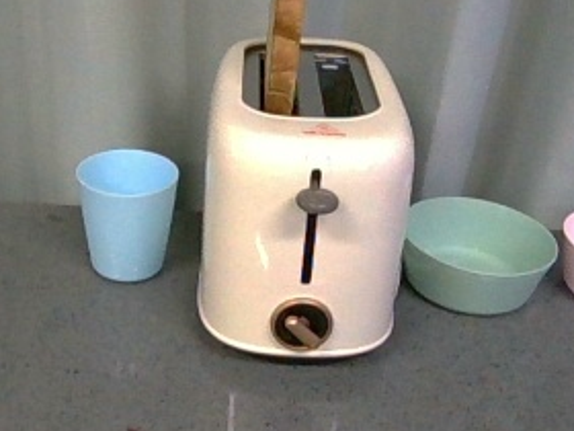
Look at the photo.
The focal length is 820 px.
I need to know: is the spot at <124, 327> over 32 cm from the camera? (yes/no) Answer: yes
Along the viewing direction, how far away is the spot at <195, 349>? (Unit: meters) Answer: ~0.572 m
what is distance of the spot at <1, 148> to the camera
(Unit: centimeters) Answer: ~74.0 cm
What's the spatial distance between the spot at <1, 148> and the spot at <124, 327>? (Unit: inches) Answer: ~10.0 in
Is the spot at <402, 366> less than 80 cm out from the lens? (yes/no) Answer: yes
